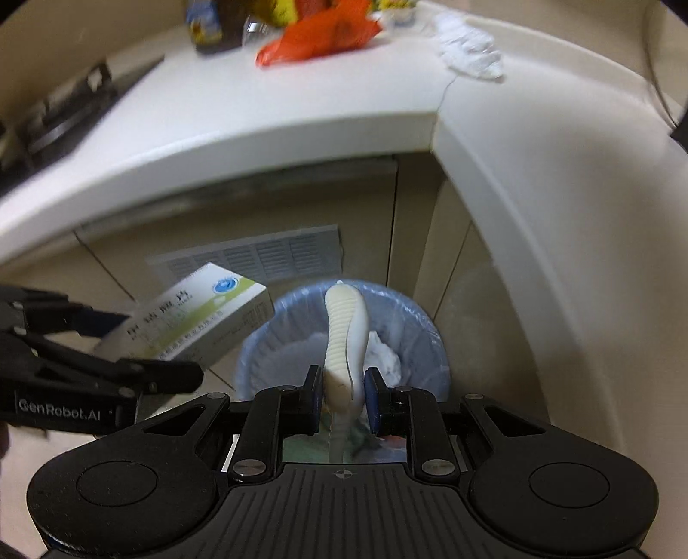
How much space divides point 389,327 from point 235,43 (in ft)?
1.617

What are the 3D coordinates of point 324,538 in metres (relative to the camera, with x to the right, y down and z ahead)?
(-0.002, 0.038, 0.038)

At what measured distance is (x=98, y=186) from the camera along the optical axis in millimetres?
207

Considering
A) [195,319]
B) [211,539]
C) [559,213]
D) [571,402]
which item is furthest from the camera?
[195,319]

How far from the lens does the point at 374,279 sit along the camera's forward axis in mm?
413

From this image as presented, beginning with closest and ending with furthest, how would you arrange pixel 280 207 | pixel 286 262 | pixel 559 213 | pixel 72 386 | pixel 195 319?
pixel 72 386 < pixel 559 213 < pixel 195 319 < pixel 280 207 < pixel 286 262

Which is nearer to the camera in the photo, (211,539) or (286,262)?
(211,539)

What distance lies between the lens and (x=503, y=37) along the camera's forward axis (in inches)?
11.62

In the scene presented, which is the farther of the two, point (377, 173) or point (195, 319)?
point (377, 173)

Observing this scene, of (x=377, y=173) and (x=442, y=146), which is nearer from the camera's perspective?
(x=442, y=146)

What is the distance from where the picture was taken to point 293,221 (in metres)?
0.312

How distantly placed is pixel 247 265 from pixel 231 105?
0.597 feet

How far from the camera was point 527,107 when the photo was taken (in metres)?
0.218

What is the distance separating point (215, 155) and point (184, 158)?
2.6cm

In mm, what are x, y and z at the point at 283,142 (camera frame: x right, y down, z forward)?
(-41, -108, 215)

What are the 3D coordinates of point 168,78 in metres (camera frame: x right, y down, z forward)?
(-0.252, -0.313, 0.346)

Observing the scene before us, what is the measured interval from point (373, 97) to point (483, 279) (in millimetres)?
171

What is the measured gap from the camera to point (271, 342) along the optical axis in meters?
0.393

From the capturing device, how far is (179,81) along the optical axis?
1.056 feet

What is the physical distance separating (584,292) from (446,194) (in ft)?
0.656

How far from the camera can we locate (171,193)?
0.234m

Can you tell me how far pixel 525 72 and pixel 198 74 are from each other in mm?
427

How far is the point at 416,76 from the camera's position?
0.250 m
